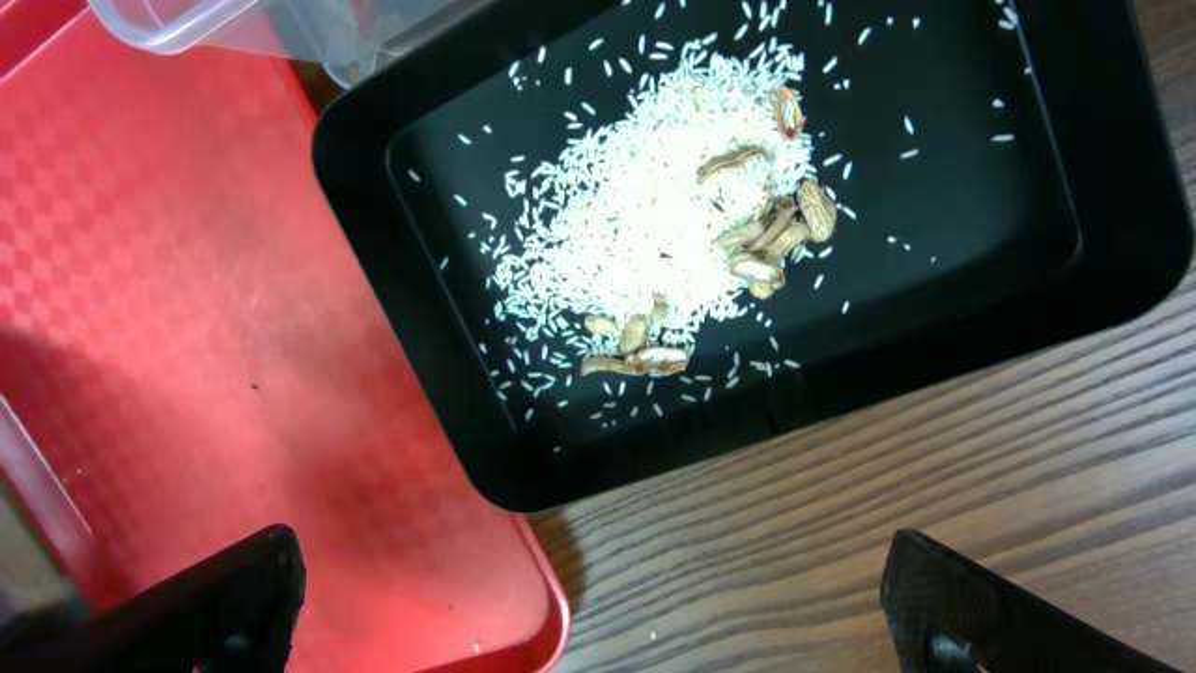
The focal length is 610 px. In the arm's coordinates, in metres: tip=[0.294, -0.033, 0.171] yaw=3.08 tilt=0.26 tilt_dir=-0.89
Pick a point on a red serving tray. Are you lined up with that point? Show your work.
Red serving tray: pixel (210, 386)
Going straight down, the gripper lands at: (667, 320)
Gap right in the image ~ -0.245 m
Gap up in the image ~ -0.048 m
Image right, in the arm's axes = (cos(yaw), sin(yaw)) = (cos(3.08), sin(3.08)) = (-0.998, 0.062)
Image up, in the arm's axes = (-sin(yaw), cos(yaw)) = (-0.062, -0.998)
Move = gap right * image right + gap up * image up = -0.245 * (-0.998, 0.062) + (-0.048) * (-0.062, -0.998) = (0.247, 0.033) m
Goal = tip + move = (0.294, -0.033) + (0.247, 0.033) = (0.541, 0.000) m
Length of the move = sqrt(0.247**2 + 0.033**2) = 0.249 m
Lined up (within 0.02 m)? 0.249 >= 0.02, so no
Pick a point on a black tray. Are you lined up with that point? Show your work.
Black tray: pixel (1039, 221)
Going straight down, the gripper lands at: (667, 320)
Gap right in the image ~ 0.141 m
Gap up in the image ~ 0.045 m
Image right, in the arm's axes = (cos(yaw), sin(yaw)) = (cos(3.08), sin(3.08)) = (-0.998, 0.062)
Image up, in the arm's axes = (-sin(yaw), cos(yaw)) = (-0.062, -0.998)
Move = gap right * image right + gap up * image up = 0.141 * (-0.998, 0.062) + 0.045 * (-0.062, -0.998) = (-0.144, -0.036) m
Goal = tip + move = (0.294, -0.033) + (-0.144, -0.036) = (0.150, -0.069) m
Length of the move = sqrt((-0.144)**2 + (-0.036)**2) = 0.148 m
Lined up (within 0.02 m)? 0.148 >= 0.02, so no
